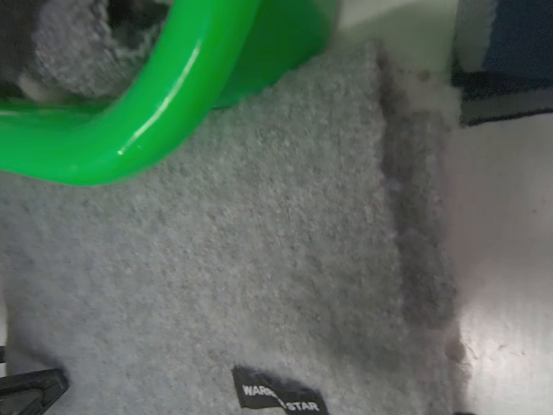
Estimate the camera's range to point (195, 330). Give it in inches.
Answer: 6.4 inches
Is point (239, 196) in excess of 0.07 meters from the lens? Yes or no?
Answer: yes
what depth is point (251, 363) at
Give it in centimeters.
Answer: 14.9 centimeters
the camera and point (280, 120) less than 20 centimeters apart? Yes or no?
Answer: yes
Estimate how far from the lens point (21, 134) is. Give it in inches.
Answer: 3.7 inches
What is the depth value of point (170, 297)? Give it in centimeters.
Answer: 16.7 centimeters
